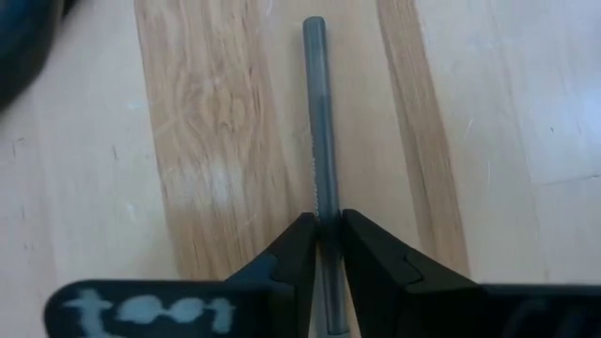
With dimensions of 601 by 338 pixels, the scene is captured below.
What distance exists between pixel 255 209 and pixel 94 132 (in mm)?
62

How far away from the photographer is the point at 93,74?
103 mm

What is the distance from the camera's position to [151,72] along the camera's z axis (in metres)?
0.103

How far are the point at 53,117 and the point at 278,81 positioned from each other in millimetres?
79

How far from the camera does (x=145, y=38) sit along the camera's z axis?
0.103 m

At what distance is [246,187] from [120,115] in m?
0.050

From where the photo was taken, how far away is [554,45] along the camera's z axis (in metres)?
0.099

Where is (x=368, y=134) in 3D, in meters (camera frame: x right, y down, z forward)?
(0.022, -0.012, 0.100)

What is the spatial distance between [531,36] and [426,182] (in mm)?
59

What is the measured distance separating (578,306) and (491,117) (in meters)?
0.078

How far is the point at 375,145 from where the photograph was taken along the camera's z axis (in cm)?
10.0

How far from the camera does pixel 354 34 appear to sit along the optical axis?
101 millimetres

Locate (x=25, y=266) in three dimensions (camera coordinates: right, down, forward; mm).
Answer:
(-95, 32, 103)

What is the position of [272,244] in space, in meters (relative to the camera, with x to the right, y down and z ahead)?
(-0.008, 0.018, 0.077)

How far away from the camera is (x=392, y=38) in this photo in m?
0.100

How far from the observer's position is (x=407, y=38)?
10.0 cm

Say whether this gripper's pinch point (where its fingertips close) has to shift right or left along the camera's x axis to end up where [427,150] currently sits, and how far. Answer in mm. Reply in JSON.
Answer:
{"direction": "right", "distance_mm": 31}

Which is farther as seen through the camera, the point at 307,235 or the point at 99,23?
the point at 99,23

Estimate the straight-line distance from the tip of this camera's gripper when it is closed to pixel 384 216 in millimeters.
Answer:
20

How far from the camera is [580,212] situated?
9.8 centimetres

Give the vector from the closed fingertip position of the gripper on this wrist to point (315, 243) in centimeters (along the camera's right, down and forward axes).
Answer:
(-0.6, 0.3, -1.6)

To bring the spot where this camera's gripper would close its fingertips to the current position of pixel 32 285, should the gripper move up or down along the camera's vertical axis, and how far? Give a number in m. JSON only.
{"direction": "down", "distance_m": 0.020}

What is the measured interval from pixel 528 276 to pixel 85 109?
15.9 centimetres
